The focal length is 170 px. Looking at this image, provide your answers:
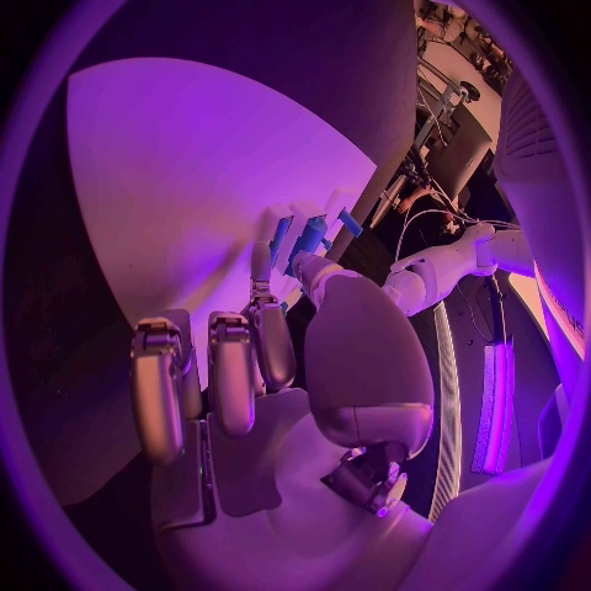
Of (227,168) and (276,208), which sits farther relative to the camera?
(276,208)

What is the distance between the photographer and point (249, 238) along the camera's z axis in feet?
0.416

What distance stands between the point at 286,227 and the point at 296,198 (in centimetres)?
2.8

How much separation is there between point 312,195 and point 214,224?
0.108m

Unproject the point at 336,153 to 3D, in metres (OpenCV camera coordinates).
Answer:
(0.046, -0.114, 0.140)

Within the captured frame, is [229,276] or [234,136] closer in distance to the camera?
[234,136]

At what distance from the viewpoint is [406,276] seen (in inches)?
12.63

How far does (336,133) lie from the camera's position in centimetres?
11.8

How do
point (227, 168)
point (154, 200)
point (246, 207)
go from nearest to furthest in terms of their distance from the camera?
point (154, 200) → point (227, 168) → point (246, 207)

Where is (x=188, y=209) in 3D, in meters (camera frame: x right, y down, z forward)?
(-0.051, -0.034, 0.070)

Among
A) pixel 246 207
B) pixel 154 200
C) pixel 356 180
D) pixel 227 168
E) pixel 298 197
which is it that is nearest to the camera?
pixel 154 200

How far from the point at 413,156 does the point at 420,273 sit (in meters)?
0.567

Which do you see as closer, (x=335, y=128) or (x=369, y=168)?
(x=335, y=128)

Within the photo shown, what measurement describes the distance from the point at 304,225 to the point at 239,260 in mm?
63

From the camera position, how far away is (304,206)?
0.148 m

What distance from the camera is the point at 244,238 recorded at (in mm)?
122

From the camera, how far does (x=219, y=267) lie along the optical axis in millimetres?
120

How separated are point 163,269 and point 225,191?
50 mm

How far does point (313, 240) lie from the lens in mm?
157

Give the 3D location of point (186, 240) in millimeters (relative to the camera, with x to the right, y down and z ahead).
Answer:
(-58, -24, 80)

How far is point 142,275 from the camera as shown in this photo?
0.066 metres

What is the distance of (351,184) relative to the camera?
0.221 metres

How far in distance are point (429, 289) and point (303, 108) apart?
40.4 cm
